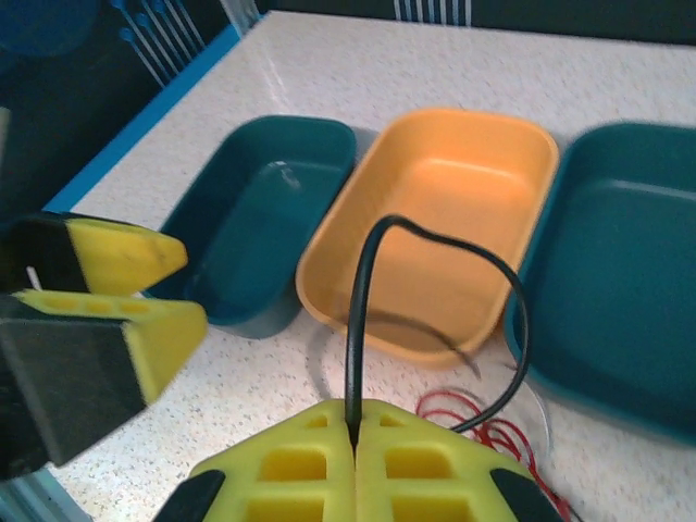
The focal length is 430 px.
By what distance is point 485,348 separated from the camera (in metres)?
0.346

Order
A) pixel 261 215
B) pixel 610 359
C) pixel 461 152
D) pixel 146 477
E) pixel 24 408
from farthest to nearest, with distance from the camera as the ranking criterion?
pixel 261 215
pixel 461 152
pixel 146 477
pixel 610 359
pixel 24 408

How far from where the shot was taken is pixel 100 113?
0.648 metres

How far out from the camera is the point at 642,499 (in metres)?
0.271

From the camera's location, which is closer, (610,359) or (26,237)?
(26,237)

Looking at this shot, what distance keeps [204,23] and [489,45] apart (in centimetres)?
49.7

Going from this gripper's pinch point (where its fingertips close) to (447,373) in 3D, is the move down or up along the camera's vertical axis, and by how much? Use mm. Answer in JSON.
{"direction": "down", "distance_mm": 53}

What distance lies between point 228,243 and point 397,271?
196mm

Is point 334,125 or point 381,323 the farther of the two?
point 334,125

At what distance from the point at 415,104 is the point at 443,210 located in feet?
0.573

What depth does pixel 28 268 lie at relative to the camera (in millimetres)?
221

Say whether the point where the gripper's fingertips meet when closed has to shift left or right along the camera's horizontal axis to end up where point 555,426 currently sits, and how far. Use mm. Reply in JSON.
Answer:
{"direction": "right", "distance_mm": 147}

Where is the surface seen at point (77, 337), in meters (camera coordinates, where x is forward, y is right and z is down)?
(0.136, -0.087, 0.023)

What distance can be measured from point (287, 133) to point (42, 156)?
0.389m

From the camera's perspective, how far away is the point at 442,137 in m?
0.432

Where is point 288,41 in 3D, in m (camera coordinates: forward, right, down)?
(0.680, -0.098, -0.359)

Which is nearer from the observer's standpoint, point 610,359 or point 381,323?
point 610,359

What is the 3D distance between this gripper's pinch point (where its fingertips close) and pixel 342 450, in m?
0.025

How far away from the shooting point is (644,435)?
10.48 inches

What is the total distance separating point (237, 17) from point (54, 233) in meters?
0.697

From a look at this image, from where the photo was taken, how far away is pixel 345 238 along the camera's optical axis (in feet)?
1.309

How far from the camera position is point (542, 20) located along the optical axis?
1.732 ft

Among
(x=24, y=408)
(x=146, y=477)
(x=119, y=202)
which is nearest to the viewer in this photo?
(x=24, y=408)

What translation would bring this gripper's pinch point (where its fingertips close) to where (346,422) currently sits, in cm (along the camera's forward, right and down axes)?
(-1.4, -0.2, -0.5)

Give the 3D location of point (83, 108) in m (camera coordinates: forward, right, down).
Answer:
(0.625, -0.395, -0.233)

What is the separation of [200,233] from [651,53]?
0.538 meters

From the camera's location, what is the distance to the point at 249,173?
1.669 ft
